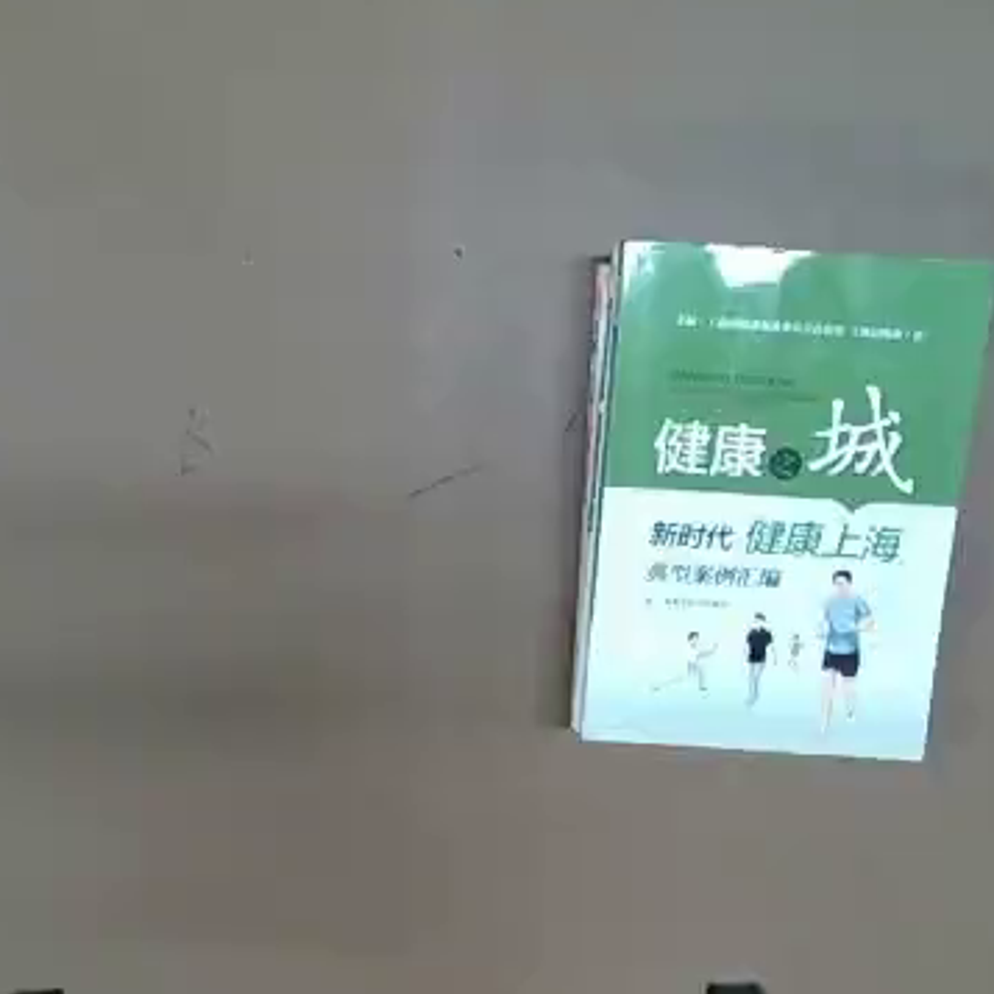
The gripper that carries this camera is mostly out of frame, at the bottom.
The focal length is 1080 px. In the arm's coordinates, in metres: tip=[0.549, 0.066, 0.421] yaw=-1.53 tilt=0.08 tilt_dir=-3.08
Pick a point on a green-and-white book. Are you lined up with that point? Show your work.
Green-and-white book: at (783, 502)
Spot straight below the gripper: (442, 564)
Error right in the picture ≈ 0.165 m
Error up in the picture ≈ 0.034 m
Picture right, in the arm's axes = (cos(yaw), sin(yaw)) = (cos(-1.53), sin(-1.53)) = (0.041, -0.999)
Picture up, in the arm's axes = (-sin(yaw), cos(yaw)) = (0.999, 0.041)
Move = error right × picture right + error up × picture up = 0.165 × (0.041, -0.999) + 0.034 × (0.999, 0.041) = (0.041, -0.163) m
New position = tip + move = (0.549, 0.066) + (0.041, -0.163) = (0.590, -0.097) m
Length of the move = √(0.041² + (-0.163)²) = 0.168 m
Lined up (within 0.02 m)? 0.168 ≥ 0.02, so no
